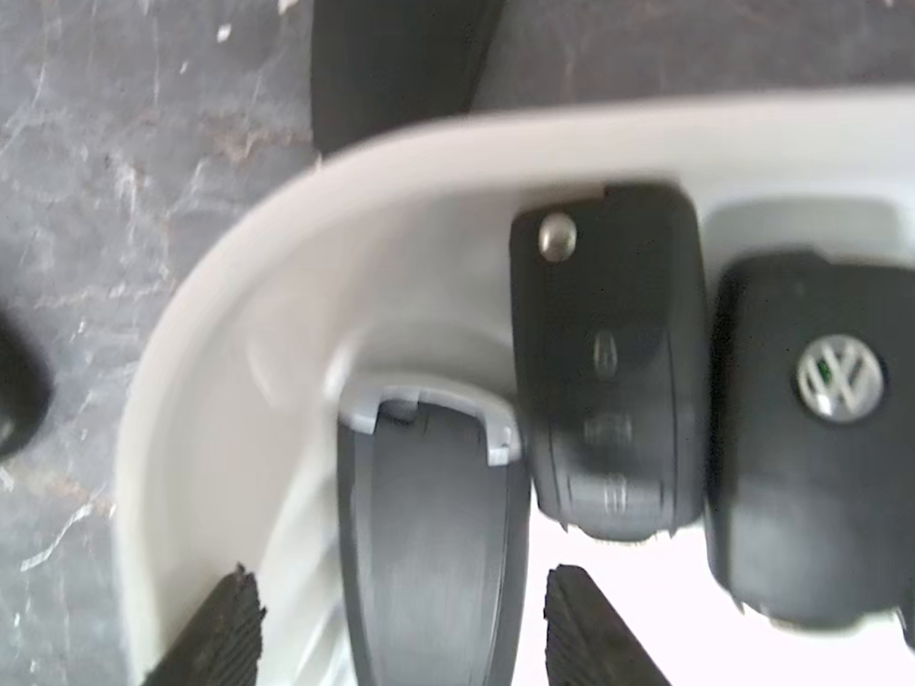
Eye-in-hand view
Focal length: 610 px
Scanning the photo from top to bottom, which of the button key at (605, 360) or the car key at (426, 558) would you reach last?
the car key
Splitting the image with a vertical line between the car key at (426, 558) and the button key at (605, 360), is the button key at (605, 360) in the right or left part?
right
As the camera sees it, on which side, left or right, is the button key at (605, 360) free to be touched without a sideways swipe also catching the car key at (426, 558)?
right
